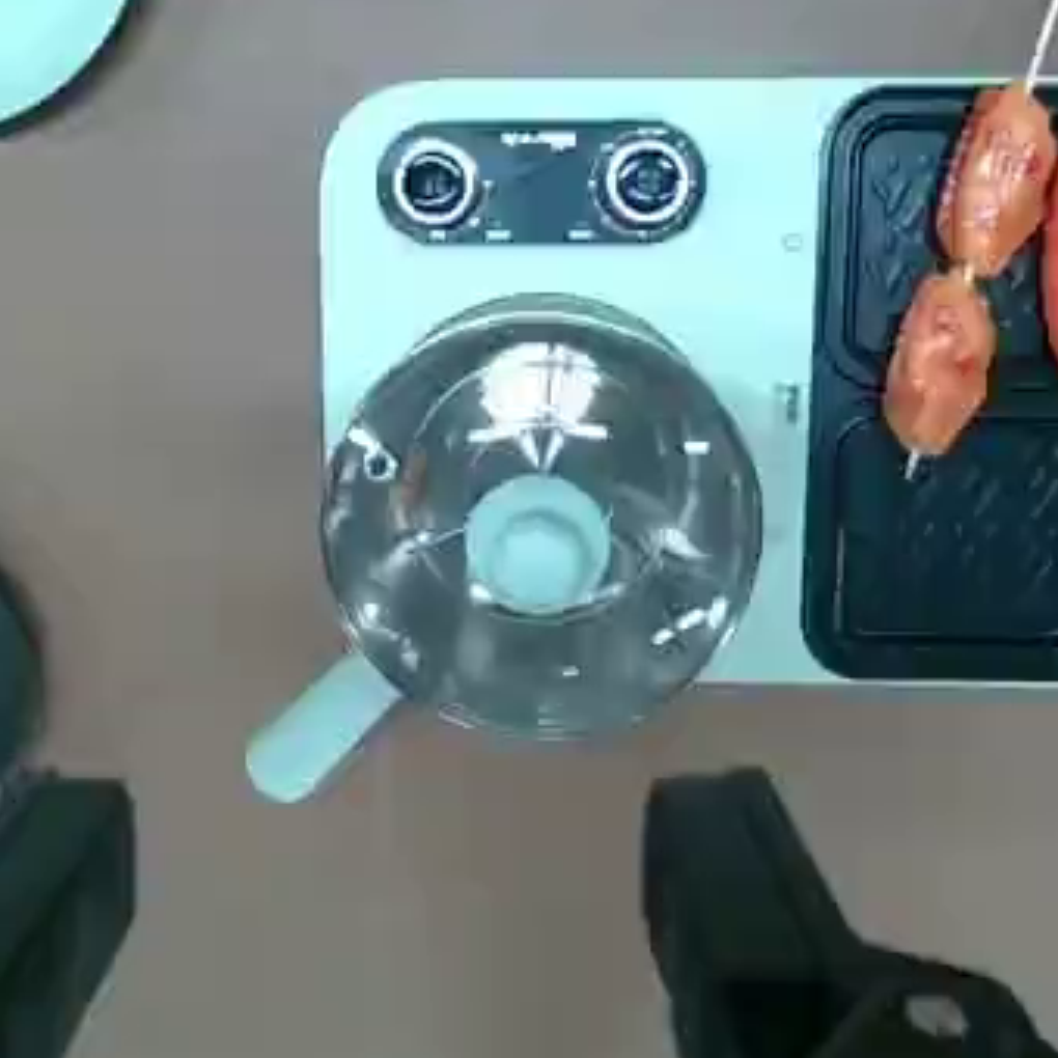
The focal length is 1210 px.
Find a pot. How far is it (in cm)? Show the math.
Location: (543, 595)
Opposite edges: (322, 519), (731, 627)
Size in the image = sqrt((731 - 322)^2 + (627 - 519)^2) = 423 px
True size ≈ 15.2 cm
Depth = focal length * true size / size in the image = 1210 * 15.2 / 423 = 43.5 cm
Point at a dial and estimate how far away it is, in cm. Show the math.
Location: (543, 182)
Opposite edges: (378, 182), (704, 182)
Size in the image = 704 - 378 = 326 px
True size ≈ 13.3 cm
Depth = focal length * true size / size in the image = 1210 * 13.3 / 326 = 49.4 cm
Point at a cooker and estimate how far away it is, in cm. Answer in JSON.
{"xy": [745, 325], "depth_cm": 50.2}
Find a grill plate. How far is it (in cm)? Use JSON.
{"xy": [978, 546], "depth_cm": 51.6}
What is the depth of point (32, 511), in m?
0.588
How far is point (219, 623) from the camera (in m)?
0.592
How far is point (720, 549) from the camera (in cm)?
42.8
